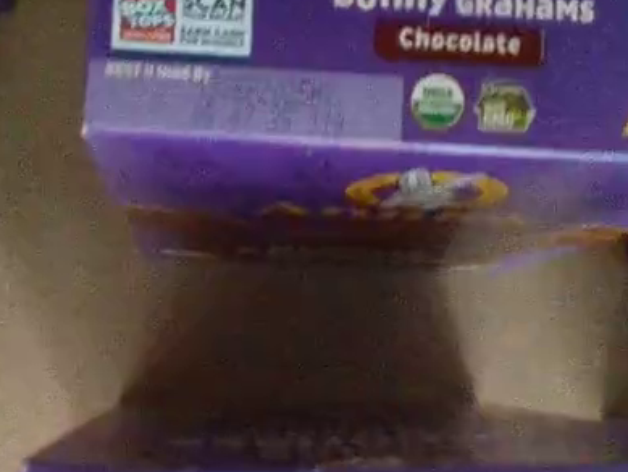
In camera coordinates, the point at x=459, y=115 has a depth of 17.7 centimeters.
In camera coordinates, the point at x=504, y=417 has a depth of 30.4 centimeters.
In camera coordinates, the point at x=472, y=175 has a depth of 19.2 centimeters.
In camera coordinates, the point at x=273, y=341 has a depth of 36.8 centimeters.
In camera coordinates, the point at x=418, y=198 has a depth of 21.3 centimeters.
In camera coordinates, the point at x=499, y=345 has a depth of 37.7 centimeters.
